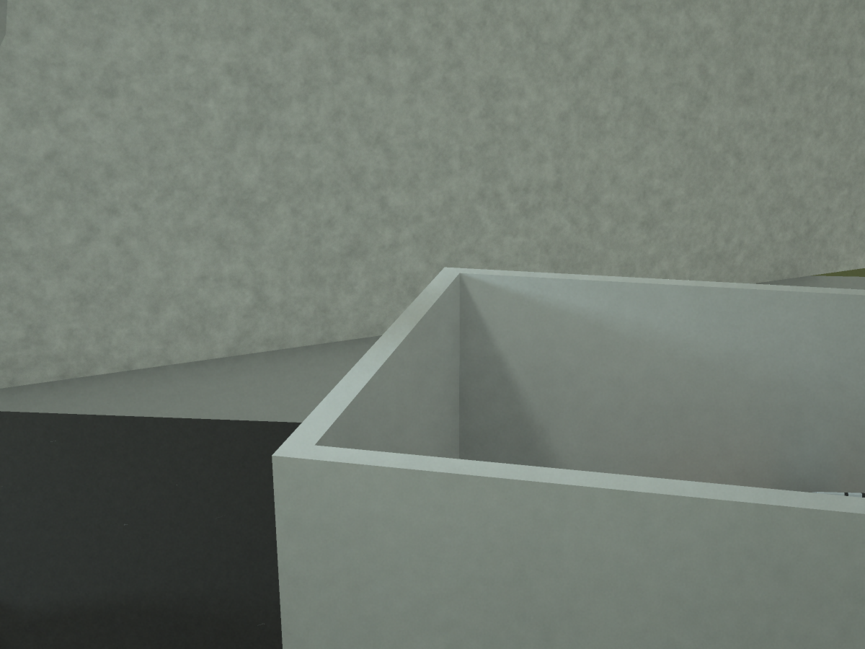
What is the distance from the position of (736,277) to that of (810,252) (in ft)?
1.491

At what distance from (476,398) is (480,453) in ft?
0.130

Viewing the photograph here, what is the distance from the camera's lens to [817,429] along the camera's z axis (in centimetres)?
63.8

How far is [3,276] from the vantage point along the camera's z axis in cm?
360.4

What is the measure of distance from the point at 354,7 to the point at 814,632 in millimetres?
3736

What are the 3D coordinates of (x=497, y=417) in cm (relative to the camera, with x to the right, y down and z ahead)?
(4.3, 6.2, 68.5)

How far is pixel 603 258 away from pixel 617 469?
13.146 ft

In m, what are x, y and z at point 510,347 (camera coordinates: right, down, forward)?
(0.050, 0.015, 0.669)

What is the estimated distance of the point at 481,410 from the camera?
687 mm

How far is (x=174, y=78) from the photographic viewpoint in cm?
365.9

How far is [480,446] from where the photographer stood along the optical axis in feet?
2.279

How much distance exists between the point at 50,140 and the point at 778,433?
3.349 meters

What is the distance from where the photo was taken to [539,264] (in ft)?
14.713

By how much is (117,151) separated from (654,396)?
10.841ft

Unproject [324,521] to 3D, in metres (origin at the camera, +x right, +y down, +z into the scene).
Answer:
(-0.042, 0.076, 0.402)

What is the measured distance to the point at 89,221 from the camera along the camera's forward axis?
3671 mm

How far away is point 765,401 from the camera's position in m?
0.641

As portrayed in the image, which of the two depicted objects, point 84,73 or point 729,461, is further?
point 84,73

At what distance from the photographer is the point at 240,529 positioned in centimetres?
79.5
